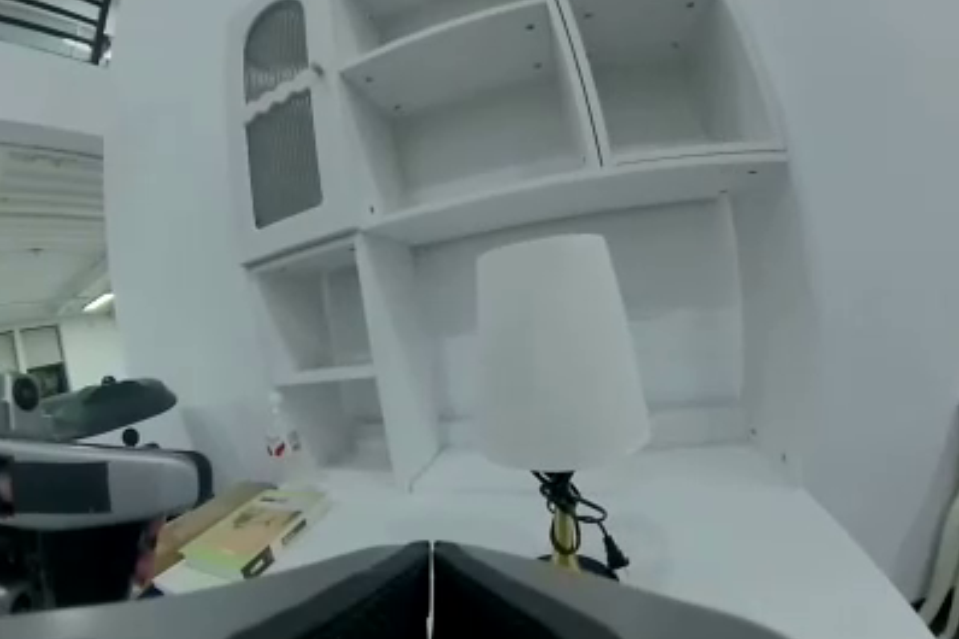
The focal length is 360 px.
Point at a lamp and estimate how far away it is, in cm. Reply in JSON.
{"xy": [557, 348], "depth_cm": 26.2}
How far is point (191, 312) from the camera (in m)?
1.194
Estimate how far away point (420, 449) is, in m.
0.775
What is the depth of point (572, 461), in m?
0.261
